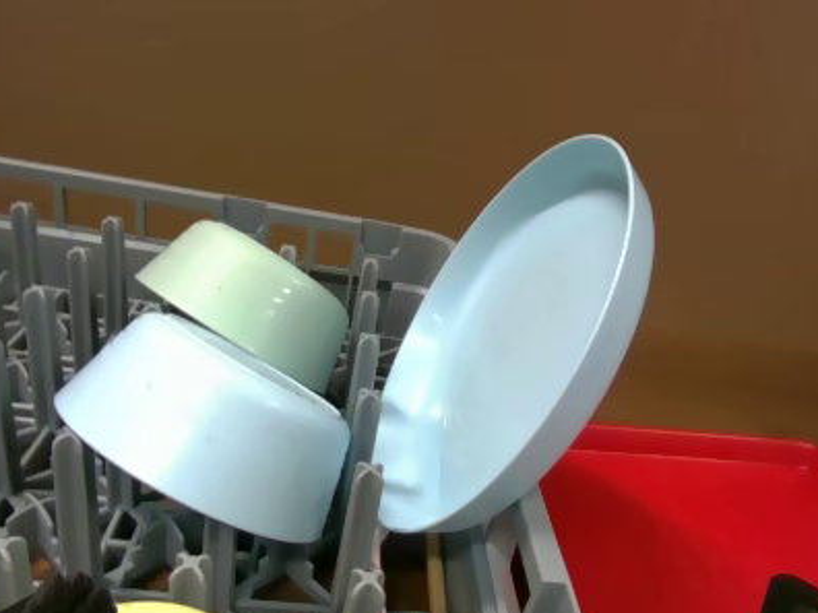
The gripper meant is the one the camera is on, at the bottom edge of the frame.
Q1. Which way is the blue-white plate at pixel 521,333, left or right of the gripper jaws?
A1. Right.

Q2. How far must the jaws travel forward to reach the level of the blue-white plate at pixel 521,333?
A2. 211 mm.

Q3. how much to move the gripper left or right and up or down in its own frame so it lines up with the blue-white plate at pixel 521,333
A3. Right by 39 mm; down by 46 mm.

